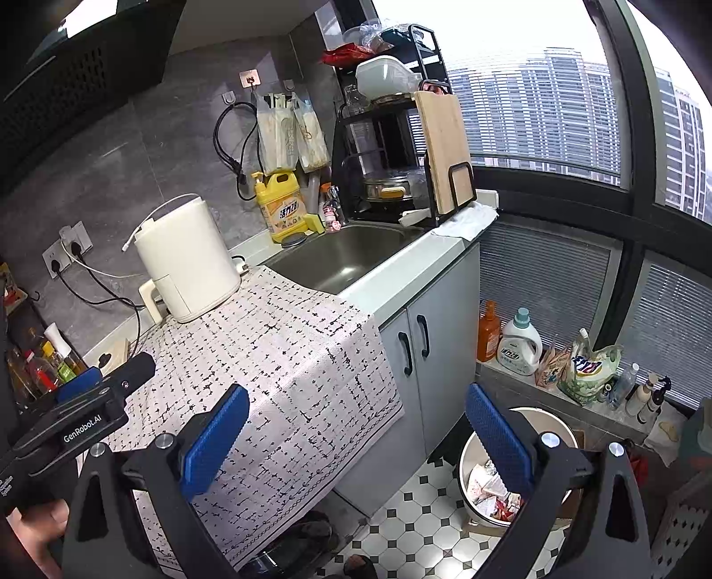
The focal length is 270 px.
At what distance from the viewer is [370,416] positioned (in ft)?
1.68

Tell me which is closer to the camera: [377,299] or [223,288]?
[377,299]

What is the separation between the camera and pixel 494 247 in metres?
0.81

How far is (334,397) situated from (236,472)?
0.659 ft

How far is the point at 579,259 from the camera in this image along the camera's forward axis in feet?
1.93

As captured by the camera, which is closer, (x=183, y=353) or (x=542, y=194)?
(x=183, y=353)

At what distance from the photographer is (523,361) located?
80.4 centimetres

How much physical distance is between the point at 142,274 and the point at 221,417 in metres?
0.81

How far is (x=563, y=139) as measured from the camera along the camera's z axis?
0.46m

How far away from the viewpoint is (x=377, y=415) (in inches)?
20.75

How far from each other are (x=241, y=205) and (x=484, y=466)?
3.360 feet

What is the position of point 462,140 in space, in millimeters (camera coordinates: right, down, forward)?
(280, -435, 585)

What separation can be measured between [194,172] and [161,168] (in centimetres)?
11.1

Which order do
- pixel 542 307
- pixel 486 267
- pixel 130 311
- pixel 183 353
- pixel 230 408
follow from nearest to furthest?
pixel 230 408
pixel 183 353
pixel 130 311
pixel 542 307
pixel 486 267

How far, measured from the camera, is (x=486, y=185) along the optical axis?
0.70 meters

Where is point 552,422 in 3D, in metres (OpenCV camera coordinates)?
(0.384, 0.229, 0.396)

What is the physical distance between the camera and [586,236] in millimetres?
535
